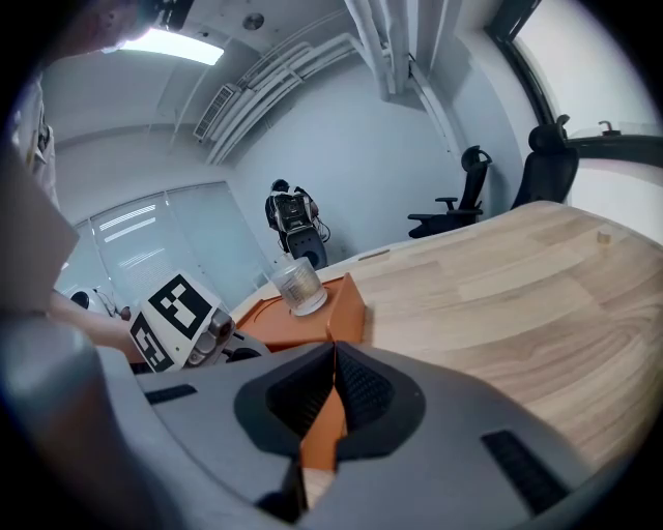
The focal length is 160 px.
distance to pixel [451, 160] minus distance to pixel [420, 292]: 0.88 m
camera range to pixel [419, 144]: 1.41 m
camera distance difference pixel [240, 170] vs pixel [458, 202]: 0.94 m
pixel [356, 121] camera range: 1.51 m
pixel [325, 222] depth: 2.23 m
